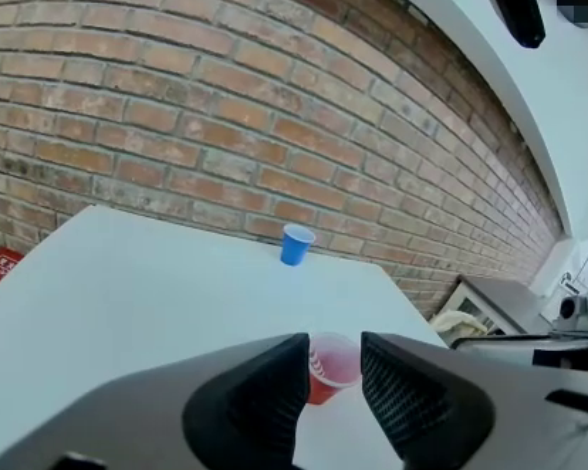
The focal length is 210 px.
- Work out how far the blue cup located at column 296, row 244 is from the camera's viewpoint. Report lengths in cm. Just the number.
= 48.6
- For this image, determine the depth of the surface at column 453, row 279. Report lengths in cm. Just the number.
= 91.1
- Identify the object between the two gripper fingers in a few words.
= A red cup
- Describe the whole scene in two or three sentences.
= A gripper with two dark, ridged fingers is positioned around a red cup on a white table. A blue cup stands farther back, near a brick wall. Some other equipment and a pale surface are partly visible on the right.
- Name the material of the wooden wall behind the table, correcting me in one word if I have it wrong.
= Brick
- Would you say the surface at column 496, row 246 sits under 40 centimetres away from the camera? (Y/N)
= N
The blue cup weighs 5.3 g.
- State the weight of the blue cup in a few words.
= 5.3 g
